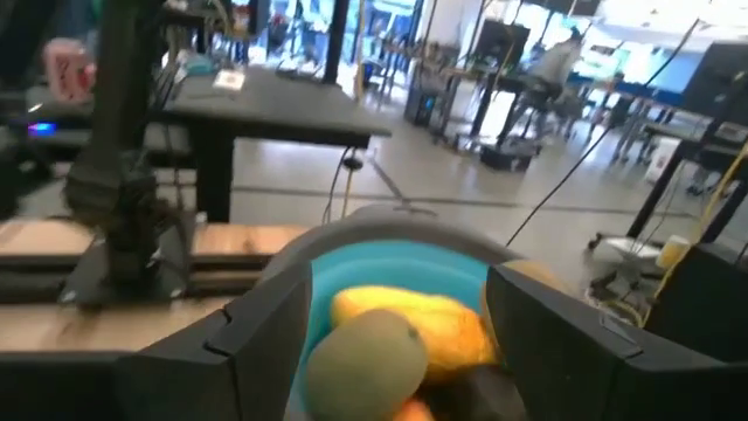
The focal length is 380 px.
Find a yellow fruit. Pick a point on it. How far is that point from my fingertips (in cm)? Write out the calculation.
Where the fingertips would meet: at (408, 277), depth ≈ 10.9 cm
Yellow fruit: at (445, 322), depth ≈ 22.9 cm
Forward = object depth - fingertip depth = 22.9 - 10.9 = 12.0 cm
Right of the fingertips ≈ 3.5 cm
Down from the fingertips ≈ 4.8 cm
Straight-line distance = √(forward² + right² + down²) = √(12.0² + 3.5² + 4.8²) = 13.4 cm
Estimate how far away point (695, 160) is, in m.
2.207
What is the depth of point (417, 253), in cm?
28.8
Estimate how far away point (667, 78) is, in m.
3.960
